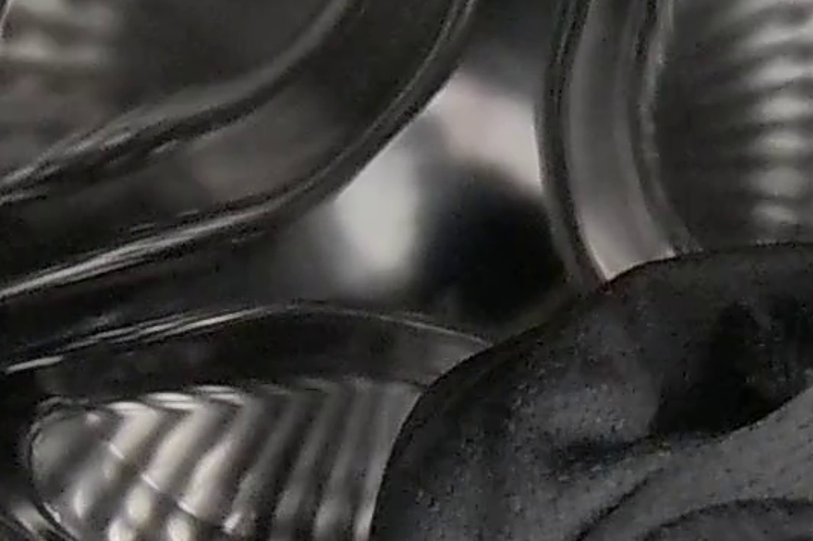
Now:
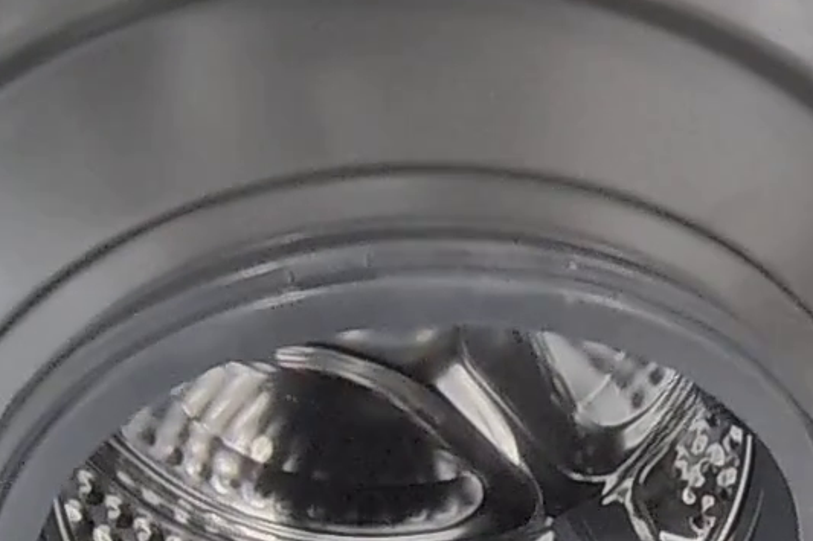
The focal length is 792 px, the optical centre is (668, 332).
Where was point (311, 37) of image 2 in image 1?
out of view
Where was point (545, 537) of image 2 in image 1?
out of view
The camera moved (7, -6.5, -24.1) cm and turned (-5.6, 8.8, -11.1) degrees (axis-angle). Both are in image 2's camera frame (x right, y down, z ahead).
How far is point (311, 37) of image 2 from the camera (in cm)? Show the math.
In image 1: out of view, so can't triangulate
Estimated depth ≈ 15.6 cm
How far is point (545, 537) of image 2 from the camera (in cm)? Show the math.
In image 1: out of view, so can't triangulate
Estimated depth ≈ 63.6 cm
